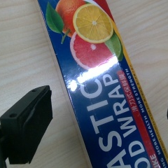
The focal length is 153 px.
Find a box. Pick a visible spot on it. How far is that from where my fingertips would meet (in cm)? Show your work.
Where the fingertips would meet: at (108, 94), depth: about 11.4 cm
Box: at (104, 87), depth: about 9.8 cm
Ahead = object depth - fingertip depth = 9.8 - 11.4 = -1.6 cm
Right of the fingertips: about -0.4 cm
Down from the fingertips: about -0.5 cm
Straight-line distance = sqrt(ahead^2 + right^2 + down^2) = sqrt((-1.6)^2 + (-0.4)^2 + (-0.5)^2) = 1.7 cm
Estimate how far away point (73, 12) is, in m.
0.106
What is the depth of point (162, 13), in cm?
19.3
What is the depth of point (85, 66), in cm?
9.9
